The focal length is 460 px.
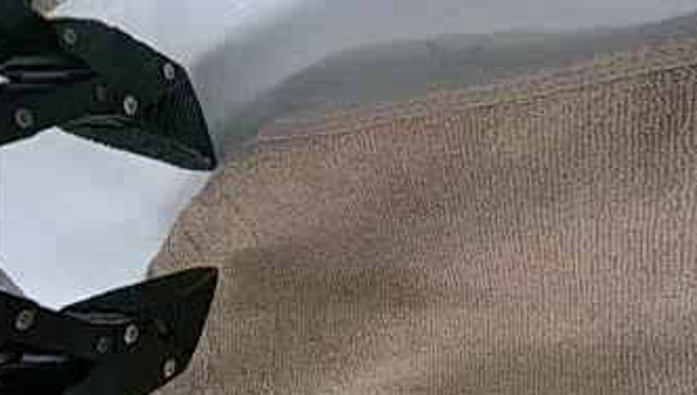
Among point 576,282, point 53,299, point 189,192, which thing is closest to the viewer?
point 576,282

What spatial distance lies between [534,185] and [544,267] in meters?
0.04

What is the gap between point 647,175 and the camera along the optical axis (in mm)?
152

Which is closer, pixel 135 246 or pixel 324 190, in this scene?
pixel 324 190

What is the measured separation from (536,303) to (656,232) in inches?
2.07

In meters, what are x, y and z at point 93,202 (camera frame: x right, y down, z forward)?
(-0.130, 0.003, 0.240)

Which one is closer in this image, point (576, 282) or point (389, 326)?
point (576, 282)

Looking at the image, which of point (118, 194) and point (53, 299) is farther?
point (53, 299)

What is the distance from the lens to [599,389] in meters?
0.18

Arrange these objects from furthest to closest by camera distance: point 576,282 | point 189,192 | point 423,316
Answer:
point 189,192 → point 423,316 → point 576,282

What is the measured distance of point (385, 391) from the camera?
0.704ft

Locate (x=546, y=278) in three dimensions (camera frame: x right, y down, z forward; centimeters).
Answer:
(7.9, 3.2, 17.7)

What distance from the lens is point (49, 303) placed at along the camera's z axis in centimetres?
29.9

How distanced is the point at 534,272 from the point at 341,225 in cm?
8.3

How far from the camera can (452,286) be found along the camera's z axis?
0.630ft

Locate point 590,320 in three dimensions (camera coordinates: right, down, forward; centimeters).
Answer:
(9.9, 5.0, 17.8)

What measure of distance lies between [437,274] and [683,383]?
0.349 feet

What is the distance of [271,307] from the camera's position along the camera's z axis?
21.7 centimetres

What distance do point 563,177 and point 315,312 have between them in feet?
0.40

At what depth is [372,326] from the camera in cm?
20.3

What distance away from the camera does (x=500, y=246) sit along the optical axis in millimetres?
177

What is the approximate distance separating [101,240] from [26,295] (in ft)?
0.32

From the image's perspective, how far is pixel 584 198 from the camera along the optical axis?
0.16 metres
